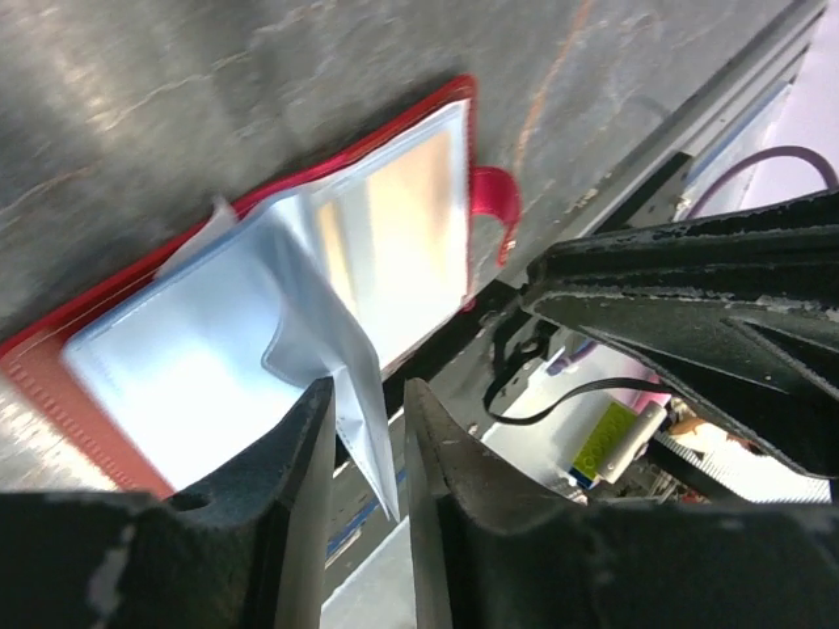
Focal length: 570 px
Input: gripper to the holder at <39, 372>: go left or go right?
Output: The holder at <39, 372>? left.
